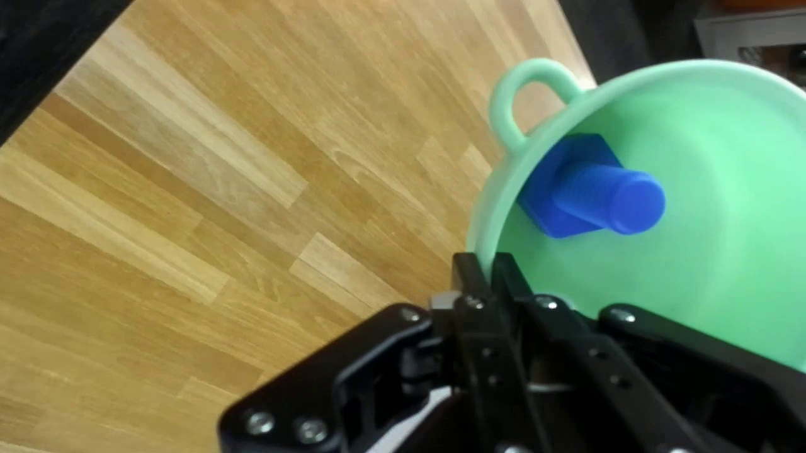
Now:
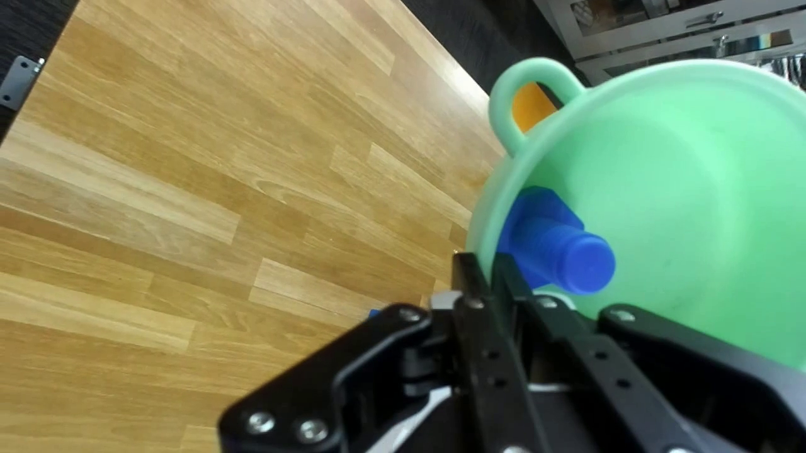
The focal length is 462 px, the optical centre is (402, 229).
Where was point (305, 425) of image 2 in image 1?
on the gripper
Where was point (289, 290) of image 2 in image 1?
[333, 273]
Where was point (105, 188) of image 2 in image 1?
[180, 116]
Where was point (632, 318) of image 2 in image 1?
on the gripper
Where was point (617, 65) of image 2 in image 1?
hidden
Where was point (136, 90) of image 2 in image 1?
[241, 22]
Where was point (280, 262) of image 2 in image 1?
[333, 242]
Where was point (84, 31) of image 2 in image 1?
out of view
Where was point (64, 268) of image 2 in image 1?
[117, 186]
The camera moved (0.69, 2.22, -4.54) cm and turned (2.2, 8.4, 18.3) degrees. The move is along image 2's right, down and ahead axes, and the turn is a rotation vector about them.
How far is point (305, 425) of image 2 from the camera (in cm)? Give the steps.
In image 1: it moves with the camera, so can't triangulate
Depth ≈ 8.5 cm
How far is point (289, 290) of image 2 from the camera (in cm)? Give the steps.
In image 1: (333, 273)
Lens distortion: small
Without the rotation = (333, 273) rotated by (-2.2, -8.4, -18.3) degrees = (283, 324)
Parallax in y = 324 - 290 = 34 px
Pixels from centre = 324 - 229 = 95 px
Depth = (focal length * move down - pixels from centre * move ahead) / parallax = (462 * 2.22 - 95 * (-4.54)) / 34 = (1025.64 - (-431.3)) / 34 = 1456.94 / 34 = 42.9 cm
